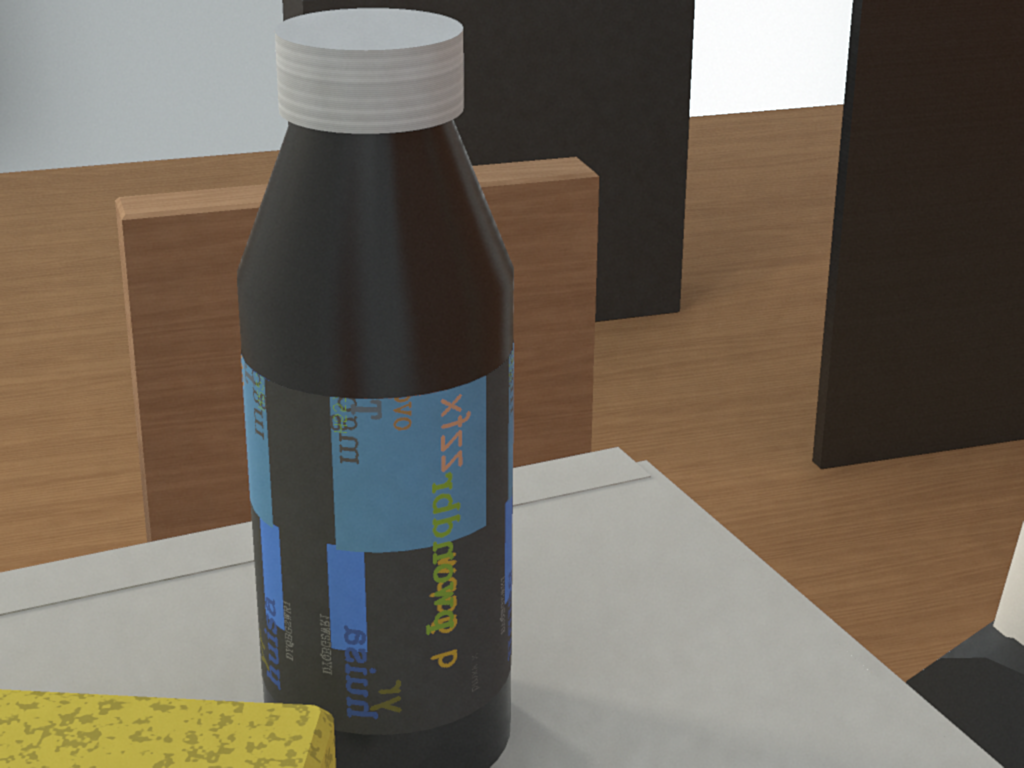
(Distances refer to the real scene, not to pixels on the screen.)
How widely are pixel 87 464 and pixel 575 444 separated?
1501mm

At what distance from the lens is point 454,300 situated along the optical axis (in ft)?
0.895

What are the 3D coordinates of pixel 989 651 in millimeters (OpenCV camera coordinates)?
(164, 92, 589)

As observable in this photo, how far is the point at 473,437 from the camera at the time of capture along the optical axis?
0.285 m

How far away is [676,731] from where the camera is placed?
12.89 inches

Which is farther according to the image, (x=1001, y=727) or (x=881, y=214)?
(x=881, y=214)

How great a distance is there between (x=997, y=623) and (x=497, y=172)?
1165 mm

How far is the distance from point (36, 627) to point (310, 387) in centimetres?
11.9

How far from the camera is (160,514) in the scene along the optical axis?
172.4 cm

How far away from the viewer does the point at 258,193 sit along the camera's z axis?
65.13 inches

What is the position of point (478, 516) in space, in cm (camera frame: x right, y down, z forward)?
(-0.6, 2.3, 29.2)

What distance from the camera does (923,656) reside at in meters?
2.535

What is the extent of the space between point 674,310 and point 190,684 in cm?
345.6

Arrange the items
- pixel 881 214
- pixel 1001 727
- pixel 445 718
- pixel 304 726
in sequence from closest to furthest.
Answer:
1. pixel 304 726
2. pixel 445 718
3. pixel 1001 727
4. pixel 881 214

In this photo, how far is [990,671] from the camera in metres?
0.584

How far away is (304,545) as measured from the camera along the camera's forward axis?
0.289 meters

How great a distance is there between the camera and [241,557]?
38.6 cm

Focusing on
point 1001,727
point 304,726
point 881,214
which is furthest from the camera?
point 881,214

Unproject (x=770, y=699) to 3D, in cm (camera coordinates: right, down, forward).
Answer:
(5.1, 6.2, 33.7)

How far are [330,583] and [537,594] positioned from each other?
0.092 meters

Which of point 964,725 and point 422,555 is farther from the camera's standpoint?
point 964,725

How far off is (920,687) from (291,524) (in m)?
0.378
